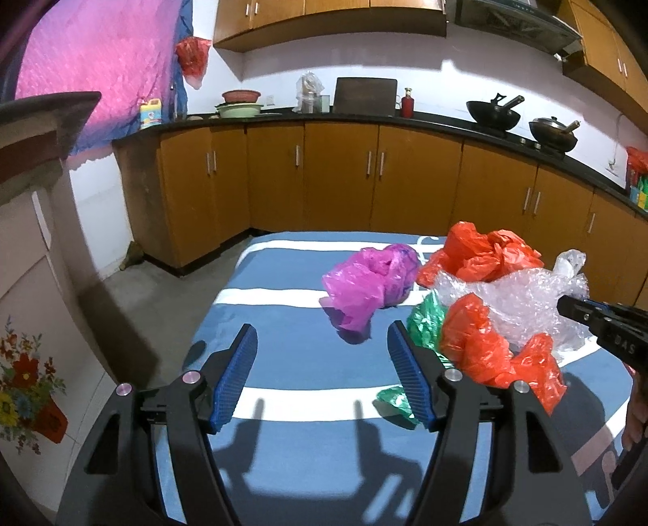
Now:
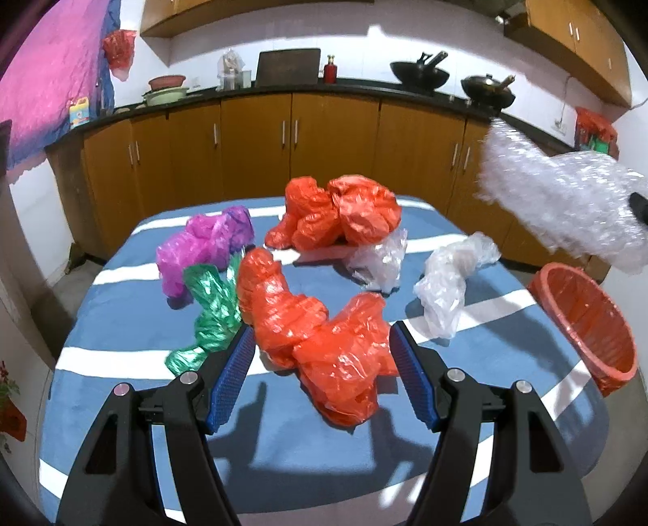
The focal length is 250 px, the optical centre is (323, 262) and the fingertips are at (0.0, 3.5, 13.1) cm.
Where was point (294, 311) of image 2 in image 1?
[498, 349]
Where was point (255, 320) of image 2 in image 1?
[470, 358]
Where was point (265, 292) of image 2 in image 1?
[482, 335]
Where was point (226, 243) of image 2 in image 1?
[402, 281]
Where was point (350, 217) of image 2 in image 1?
[513, 266]
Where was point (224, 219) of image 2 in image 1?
[401, 257]
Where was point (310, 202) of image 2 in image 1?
[477, 245]
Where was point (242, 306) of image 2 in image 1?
[451, 345]
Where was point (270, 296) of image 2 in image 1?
[486, 338]
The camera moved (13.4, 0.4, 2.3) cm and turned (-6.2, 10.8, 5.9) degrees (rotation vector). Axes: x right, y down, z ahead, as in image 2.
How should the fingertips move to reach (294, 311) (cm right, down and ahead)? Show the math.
Same point in image 1: (498, 349)
Lens distortion: too large to triangulate
Estimated depth ≈ 15.2 cm
Right of the camera = (x - centre x) · depth / focal length = (294 - 323) · 15.2 / 250 = -1.8 cm
Down from the camera = (y - centre y) · depth / focal length = (311 - 262) · 15.2 / 250 = 3.0 cm
From the fingertips = (right, down, depth) - fingertips = (-1.8, 3.0, 15.2) - (0.0, 3.5, 13.1) = (-1.8, -0.5, 2.1) cm
Between the fingers? no
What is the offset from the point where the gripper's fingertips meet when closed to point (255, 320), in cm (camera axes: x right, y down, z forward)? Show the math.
Same point in image 1: (470, 358)
Lens distortion: too large to triangulate
Estimated depth ≈ 15.3 cm
Right of the camera ≈ -4.4 cm
Down from the camera ≈ 3.7 cm
From the fingertips = (right, down, depth) - fingertips = (-4.4, 3.7, 15.3) - (0.0, 3.5, 13.1) = (-4.4, 0.2, 2.2) cm
Between the fingers? no
